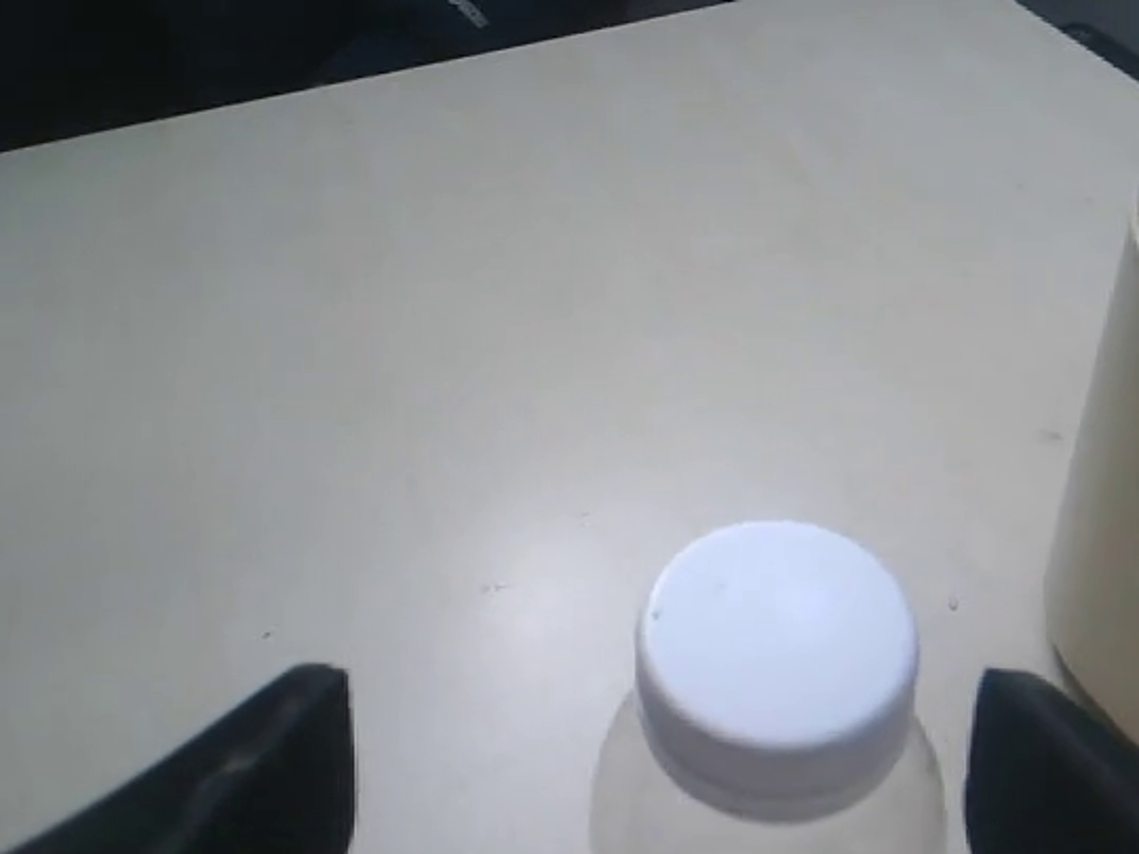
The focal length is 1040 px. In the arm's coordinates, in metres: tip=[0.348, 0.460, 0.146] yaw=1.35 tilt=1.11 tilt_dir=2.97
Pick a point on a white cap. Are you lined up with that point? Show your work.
White cap: pixel (779, 639)
Going straight down, the gripper lands at: (682, 840)
Gap right in the picture ≈ 0.014 m
Gap up in the picture ≈ 0.015 m
Picture right, in the arm's axes = (cos(yaw), sin(yaw)) = (cos(1.35), sin(1.35)) = (0.219, 0.976)
Picture up, in the arm's axes = (-sin(yaw), cos(yaw)) = (-0.976, 0.219)
Move = gap right × picture right + gap up × picture up = 0.014 × (0.219, 0.976) + 0.015 × (-0.976, 0.219) = (-0.012, 0.017) m
Goal = tip + move = (0.348, 0.460) + (-0.012, 0.017) = (0.336, 0.477) m
Length of the move = √((-0.012)² + 0.017²) = 0.021 m
Lined up (within 0.02 m)? 0.021 ≥ 0.02, so no
